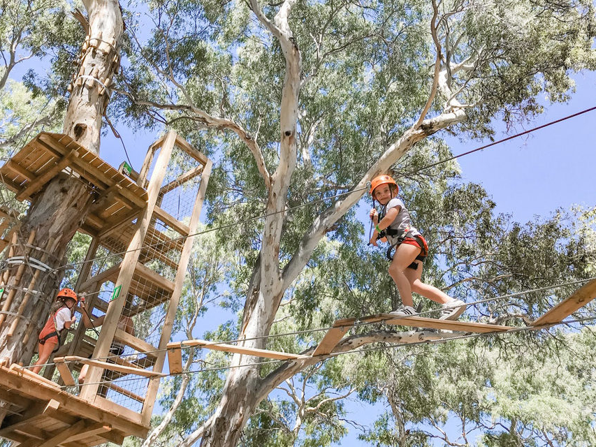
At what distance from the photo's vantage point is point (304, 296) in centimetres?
1306

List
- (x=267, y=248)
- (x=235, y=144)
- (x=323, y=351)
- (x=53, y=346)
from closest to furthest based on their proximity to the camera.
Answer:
(x=323, y=351) → (x=53, y=346) → (x=267, y=248) → (x=235, y=144)

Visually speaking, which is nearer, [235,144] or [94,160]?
[94,160]

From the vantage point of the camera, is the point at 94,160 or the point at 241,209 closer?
the point at 94,160

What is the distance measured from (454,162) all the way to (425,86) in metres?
1.76

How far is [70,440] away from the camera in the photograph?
618cm

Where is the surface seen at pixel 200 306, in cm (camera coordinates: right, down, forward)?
(-285, 241, 1717)

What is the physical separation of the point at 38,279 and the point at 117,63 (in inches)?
141

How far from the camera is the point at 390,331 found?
8362 millimetres

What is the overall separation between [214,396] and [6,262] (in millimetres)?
10217

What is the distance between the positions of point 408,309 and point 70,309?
4.00 m

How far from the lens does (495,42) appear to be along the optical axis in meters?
11.5

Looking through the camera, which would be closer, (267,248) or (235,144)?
(267,248)

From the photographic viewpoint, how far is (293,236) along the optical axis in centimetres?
1227

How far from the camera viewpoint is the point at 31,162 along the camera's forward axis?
6.74 metres

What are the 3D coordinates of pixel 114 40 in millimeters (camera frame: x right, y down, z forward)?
(-2647, -2651, 8504)

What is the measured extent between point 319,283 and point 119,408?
24.5 feet

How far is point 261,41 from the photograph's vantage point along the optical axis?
13.4 meters

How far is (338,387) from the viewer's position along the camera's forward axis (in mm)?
16924

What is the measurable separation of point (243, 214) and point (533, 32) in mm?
7076

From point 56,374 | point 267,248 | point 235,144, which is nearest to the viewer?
point 267,248

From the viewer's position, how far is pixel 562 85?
478 inches

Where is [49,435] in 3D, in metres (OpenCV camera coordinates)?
(-2.67, 2.27, 6.30)
